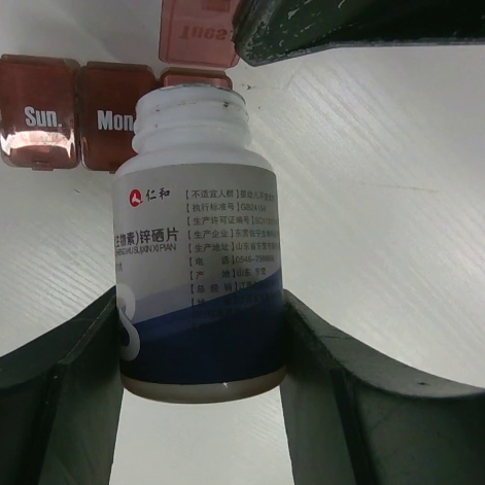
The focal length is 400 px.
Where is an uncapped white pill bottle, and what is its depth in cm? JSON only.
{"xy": [200, 268], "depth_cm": 9.9}
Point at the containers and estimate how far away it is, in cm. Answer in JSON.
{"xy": [70, 113], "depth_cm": 14.6}
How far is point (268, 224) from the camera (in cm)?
10.9
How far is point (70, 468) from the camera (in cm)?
8.2
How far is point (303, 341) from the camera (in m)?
0.101
